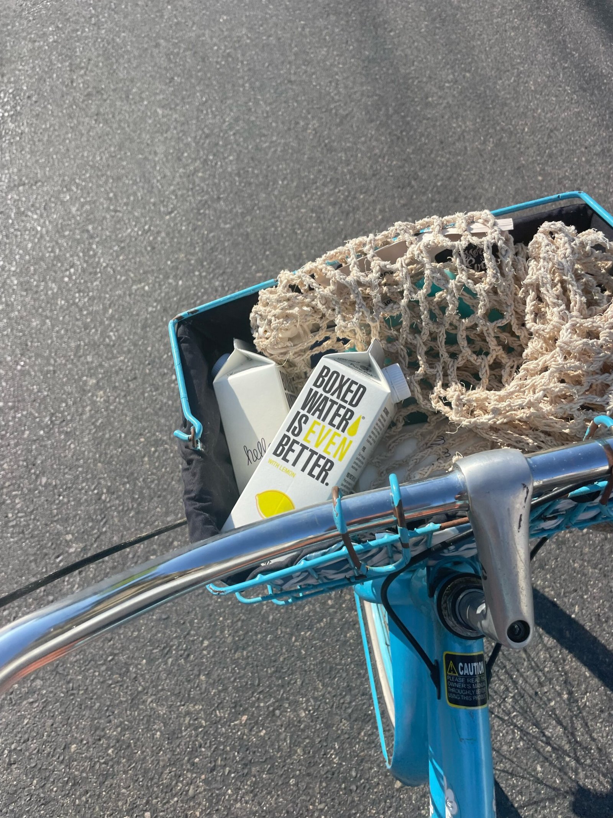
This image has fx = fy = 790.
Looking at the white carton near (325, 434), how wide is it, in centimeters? 6.9 cm
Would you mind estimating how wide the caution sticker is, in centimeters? 3.1 cm
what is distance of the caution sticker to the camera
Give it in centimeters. 59.8 cm
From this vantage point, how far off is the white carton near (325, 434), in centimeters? 58.9 cm
